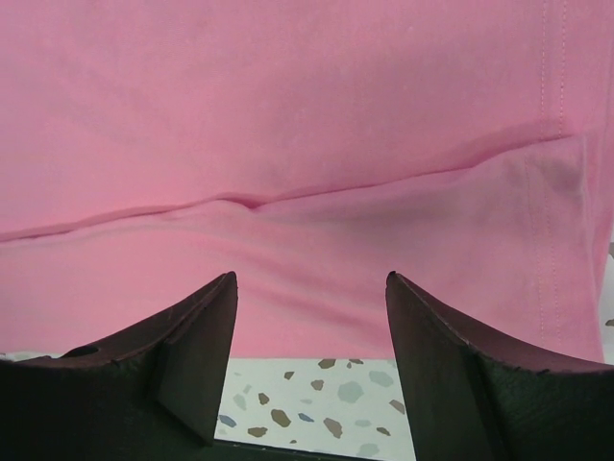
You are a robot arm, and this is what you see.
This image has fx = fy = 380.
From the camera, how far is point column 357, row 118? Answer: About 17.2 centimeters from the camera.
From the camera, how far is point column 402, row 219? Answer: About 18.6 centimeters from the camera.
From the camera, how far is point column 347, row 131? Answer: About 17.5 centimeters from the camera.
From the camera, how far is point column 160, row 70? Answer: About 18.7 centimeters from the camera.
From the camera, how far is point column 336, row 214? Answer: About 19.4 centimeters from the camera.
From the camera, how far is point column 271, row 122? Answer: About 18.3 centimeters from the camera.
